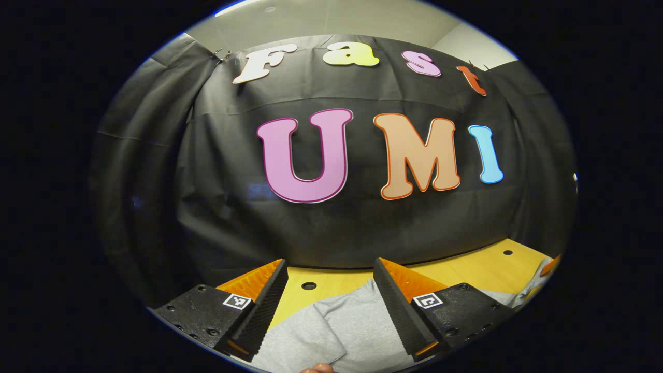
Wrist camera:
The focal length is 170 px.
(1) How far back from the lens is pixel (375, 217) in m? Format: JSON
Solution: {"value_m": 0.556}
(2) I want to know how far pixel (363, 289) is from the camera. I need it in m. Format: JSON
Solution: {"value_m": 0.438}
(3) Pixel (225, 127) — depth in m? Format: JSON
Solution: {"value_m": 0.518}
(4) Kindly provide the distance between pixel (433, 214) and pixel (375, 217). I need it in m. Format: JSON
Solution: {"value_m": 0.219}
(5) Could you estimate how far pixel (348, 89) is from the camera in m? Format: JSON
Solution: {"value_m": 0.515}
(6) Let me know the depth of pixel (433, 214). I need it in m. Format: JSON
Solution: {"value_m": 0.506}
